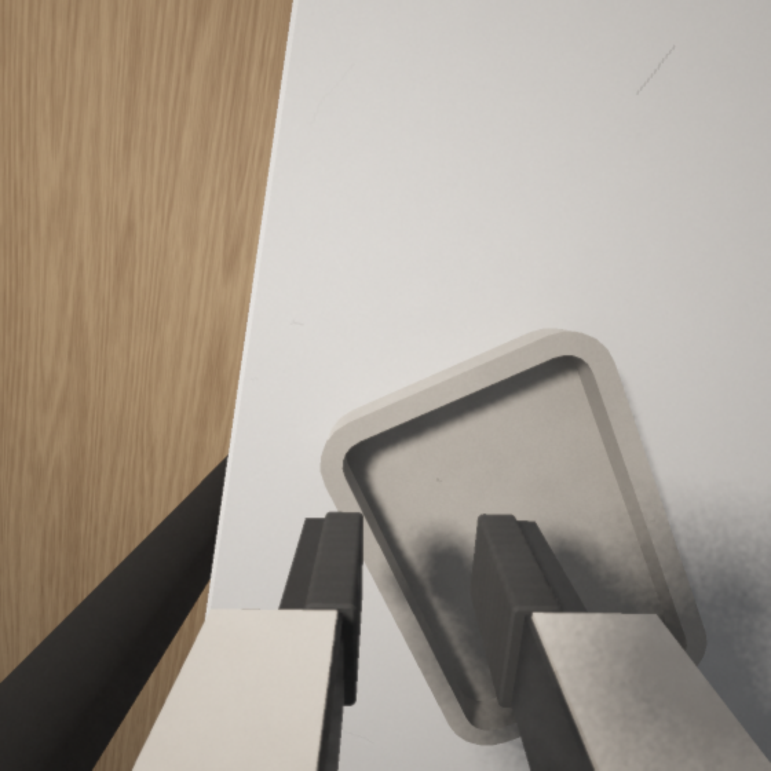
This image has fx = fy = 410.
[request] is the tray at (523, 467) left of the jaws
Write 1 for yes and 0 for no.
[reply] 0
[request] If the jaws kept going straight ahead, would they pass within 50 millimetres of pixel (338, 490)? Write 1 for yes and 0 for no.
[reply] 1
[request] How far apart sideways are the gripper tips and pixel (397, 679), and in what direction? Give it in millimetres. Roughly is fine.
[reply] Left: 3 millimetres.
[request] How far does pixel (763, 266) sit from the gripper fingertips? Give it in millimetres. Roughly is fine.
[reply] 136 millimetres.
[request] Report the depth value at the tray at (523, 467). Give it in millimetres. Roughly is fine.
[reply] 136 millimetres.
[request] Vertically, in the tool's frame, how far is it from the tool tip's line to the tray at (523, 467)? Give it in millimetres. Roughly is fine.
[reply] Up: 3 millimetres.
